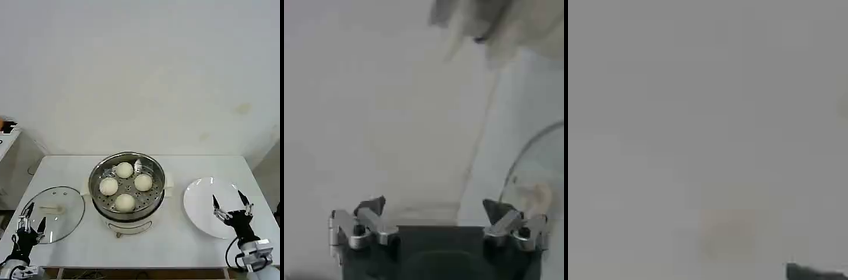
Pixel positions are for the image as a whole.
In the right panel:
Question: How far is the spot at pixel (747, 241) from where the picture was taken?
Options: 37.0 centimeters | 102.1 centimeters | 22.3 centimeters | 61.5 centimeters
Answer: 61.5 centimeters

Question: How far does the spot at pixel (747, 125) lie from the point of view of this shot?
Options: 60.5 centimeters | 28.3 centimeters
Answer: 60.5 centimeters

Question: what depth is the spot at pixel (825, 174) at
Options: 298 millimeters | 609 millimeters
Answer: 609 millimeters

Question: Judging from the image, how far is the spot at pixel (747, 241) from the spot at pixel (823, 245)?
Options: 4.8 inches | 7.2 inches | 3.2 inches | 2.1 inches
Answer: 3.2 inches

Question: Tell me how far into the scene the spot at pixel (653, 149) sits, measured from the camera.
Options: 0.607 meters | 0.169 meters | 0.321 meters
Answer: 0.607 meters

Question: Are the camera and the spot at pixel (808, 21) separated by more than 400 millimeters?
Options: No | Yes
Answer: Yes

